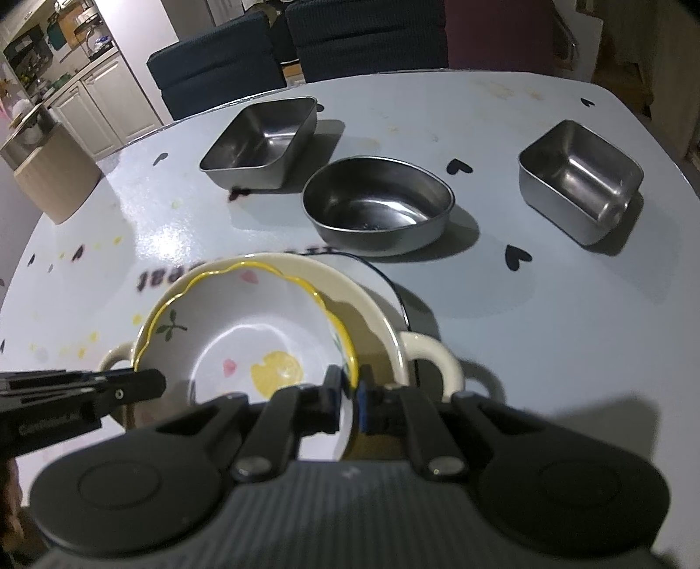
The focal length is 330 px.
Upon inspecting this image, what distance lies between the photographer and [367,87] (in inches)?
16.03

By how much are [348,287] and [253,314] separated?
0.205 ft

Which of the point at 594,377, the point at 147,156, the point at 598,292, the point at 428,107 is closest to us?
the point at 594,377

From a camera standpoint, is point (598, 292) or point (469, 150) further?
point (469, 150)

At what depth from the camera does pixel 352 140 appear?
34.6 centimetres

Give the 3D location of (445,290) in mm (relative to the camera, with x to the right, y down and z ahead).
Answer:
(73, -6, 239)

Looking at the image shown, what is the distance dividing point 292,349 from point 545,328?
179 mm

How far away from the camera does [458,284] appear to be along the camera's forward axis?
0.786ft

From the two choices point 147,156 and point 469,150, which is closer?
point 469,150

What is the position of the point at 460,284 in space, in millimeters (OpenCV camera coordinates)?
(86, -11, 239)

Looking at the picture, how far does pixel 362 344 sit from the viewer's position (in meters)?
0.154

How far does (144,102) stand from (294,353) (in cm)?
260.1

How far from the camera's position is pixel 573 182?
0.871 feet

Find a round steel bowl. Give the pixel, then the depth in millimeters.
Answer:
(378, 205), 280 millimeters

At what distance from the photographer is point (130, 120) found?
1853mm

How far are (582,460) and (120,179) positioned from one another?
642 millimetres

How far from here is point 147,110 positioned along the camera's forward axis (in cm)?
180.9

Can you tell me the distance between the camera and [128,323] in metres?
0.285
